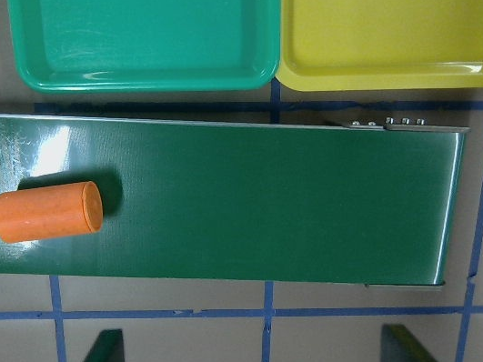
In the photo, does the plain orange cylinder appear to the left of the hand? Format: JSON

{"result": true}

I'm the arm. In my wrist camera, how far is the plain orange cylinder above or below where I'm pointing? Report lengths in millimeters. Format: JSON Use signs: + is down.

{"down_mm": -13}

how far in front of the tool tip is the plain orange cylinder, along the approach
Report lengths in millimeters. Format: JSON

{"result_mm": 200}

